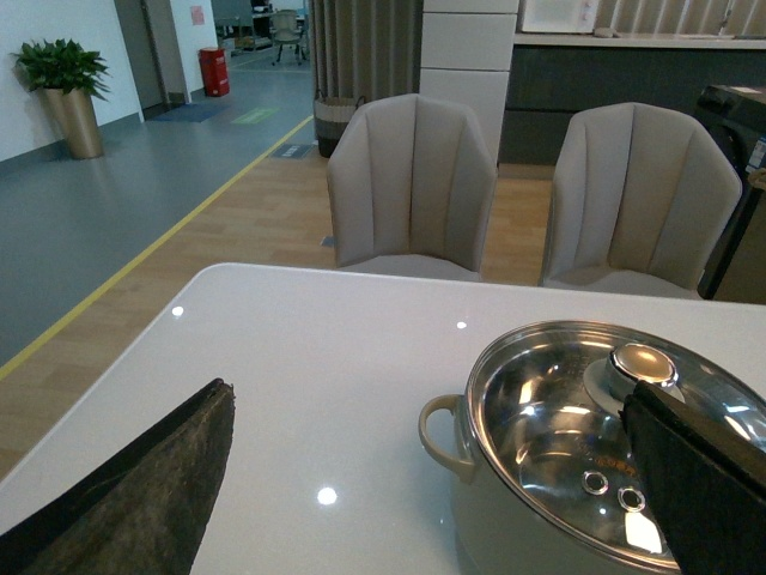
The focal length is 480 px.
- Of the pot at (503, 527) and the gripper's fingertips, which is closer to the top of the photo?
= the gripper's fingertips
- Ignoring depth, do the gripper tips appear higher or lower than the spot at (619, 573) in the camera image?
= higher
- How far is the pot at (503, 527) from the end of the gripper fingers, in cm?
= 28.5
